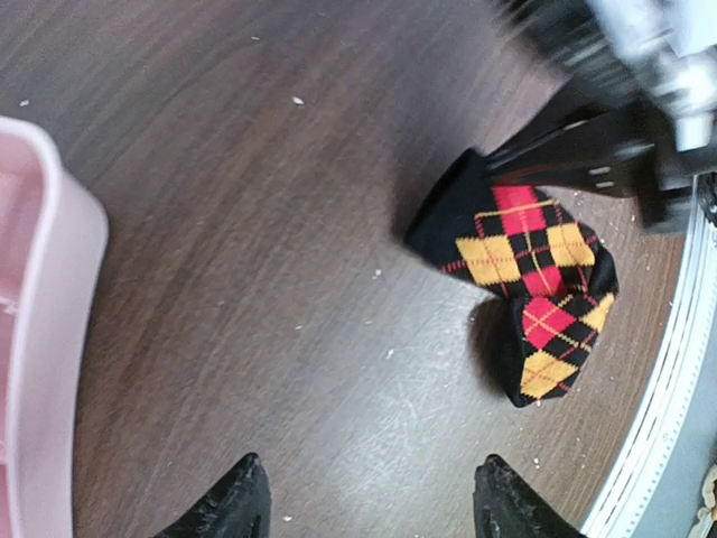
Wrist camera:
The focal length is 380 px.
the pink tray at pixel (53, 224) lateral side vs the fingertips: Left
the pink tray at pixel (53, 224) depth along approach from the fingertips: 32 millimetres
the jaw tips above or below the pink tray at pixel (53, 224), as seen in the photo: Below
